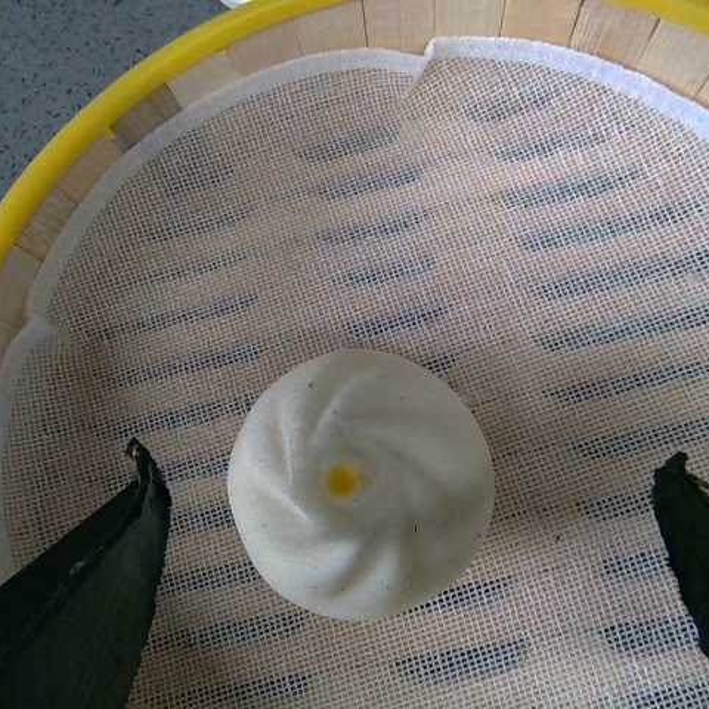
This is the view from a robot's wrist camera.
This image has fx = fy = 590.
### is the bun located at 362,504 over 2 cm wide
Yes.

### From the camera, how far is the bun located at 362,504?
Depth: 10.9 cm.

